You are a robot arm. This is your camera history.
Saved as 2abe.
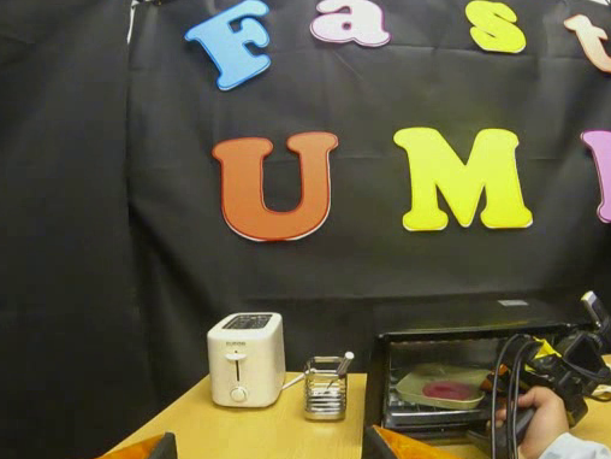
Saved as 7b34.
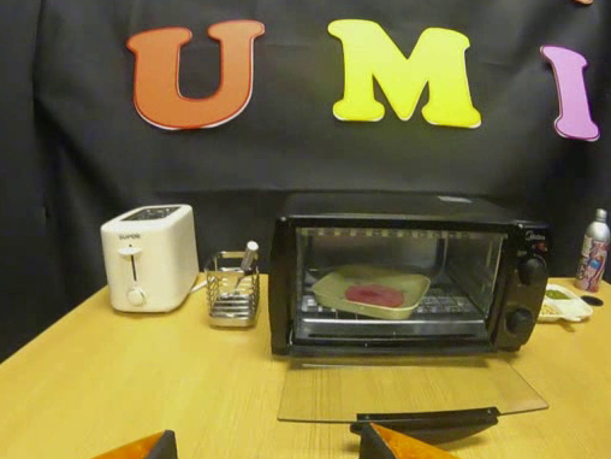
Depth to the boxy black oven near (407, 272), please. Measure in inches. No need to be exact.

22 inches.

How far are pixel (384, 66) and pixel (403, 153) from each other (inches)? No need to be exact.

9 inches.

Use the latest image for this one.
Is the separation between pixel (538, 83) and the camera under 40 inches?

Yes.

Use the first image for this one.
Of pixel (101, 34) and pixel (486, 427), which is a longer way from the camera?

Pixel (101, 34).

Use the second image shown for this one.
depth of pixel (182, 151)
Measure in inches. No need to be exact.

30 inches.

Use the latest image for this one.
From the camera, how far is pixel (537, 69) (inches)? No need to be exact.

28 inches.

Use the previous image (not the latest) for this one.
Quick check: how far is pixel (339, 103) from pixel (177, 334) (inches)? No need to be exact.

31 inches.

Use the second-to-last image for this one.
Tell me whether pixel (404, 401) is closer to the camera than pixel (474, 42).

Yes.

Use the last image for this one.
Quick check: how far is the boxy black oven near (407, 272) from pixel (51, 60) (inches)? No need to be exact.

35 inches.

